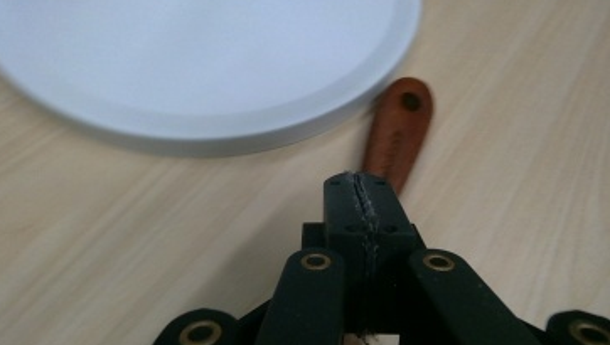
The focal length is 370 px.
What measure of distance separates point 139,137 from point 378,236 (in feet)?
0.343

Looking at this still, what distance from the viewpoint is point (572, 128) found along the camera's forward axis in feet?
0.549

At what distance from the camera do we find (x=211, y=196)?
141 millimetres

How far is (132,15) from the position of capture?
167mm

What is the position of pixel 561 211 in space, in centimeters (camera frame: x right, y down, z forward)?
(10.8, 1.6, 14.7)

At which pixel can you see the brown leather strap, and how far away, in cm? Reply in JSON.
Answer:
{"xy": [396, 130], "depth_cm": 14.6}

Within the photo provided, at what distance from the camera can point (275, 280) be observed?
0.128m

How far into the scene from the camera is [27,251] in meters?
0.128

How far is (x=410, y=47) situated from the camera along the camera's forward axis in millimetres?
184

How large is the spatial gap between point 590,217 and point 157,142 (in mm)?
178

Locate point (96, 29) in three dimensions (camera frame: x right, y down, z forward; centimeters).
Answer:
(-8.9, -6.1, 16.2)

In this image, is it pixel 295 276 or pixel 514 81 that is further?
pixel 514 81

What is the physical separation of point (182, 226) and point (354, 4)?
132mm

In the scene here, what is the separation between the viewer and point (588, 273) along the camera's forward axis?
13.5cm

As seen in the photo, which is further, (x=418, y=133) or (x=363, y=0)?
(x=363, y=0)

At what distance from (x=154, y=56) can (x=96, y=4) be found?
0.135 feet

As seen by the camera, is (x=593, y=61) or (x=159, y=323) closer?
(x=159, y=323)

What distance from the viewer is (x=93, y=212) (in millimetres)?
136
